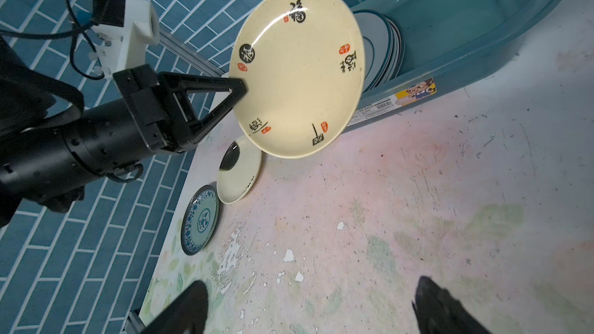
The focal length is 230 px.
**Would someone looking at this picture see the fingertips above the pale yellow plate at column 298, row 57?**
No.

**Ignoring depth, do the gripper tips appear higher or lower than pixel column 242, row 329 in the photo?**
Higher.

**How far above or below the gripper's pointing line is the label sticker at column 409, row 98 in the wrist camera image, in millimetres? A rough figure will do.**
Up: 21 mm.

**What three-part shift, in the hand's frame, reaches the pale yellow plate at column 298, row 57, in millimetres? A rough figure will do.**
Left: 8 mm; up: 66 mm; forward: 192 mm.

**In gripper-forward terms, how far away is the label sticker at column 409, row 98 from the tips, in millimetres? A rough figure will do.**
216 mm.

